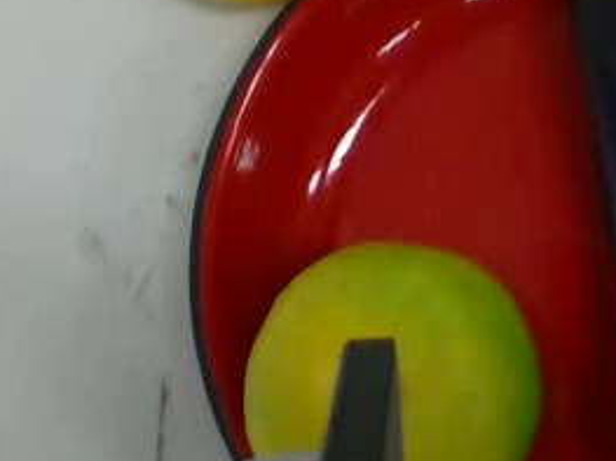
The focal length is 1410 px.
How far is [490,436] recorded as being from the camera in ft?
1.215

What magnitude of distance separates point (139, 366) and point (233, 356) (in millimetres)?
44

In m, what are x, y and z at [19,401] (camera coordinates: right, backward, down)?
(-0.089, -0.461, 0.053)

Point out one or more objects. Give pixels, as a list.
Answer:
- green apple (406, 373)

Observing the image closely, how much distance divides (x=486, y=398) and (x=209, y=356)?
0.090 m

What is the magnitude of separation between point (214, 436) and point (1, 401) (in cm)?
7.0

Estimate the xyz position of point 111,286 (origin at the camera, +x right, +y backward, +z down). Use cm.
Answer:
(-6.1, -45.9, 1.8)

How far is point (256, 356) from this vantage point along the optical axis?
386 millimetres

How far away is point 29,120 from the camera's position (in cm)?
47.5

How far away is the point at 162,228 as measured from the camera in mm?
458

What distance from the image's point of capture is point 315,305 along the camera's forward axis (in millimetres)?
374

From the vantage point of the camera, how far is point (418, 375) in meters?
0.363

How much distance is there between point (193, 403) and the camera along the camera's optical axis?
0.447 m

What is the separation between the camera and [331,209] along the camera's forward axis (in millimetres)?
443

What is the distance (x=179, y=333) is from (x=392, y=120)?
0.094 metres
